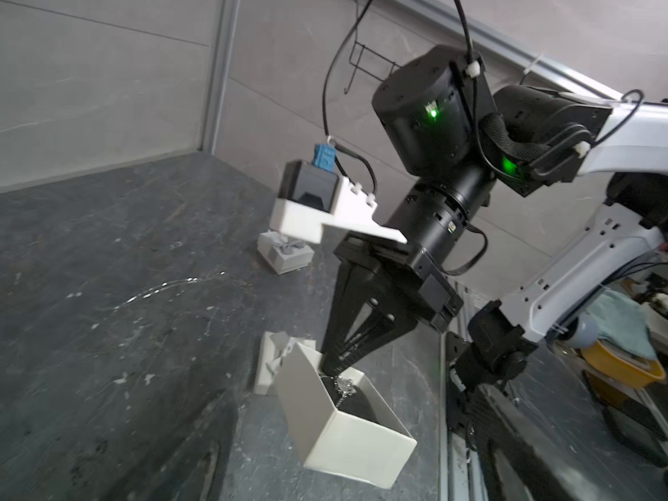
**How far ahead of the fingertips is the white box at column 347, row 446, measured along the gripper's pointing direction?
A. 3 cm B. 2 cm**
A.

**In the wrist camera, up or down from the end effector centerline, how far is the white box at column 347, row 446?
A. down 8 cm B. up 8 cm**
A.

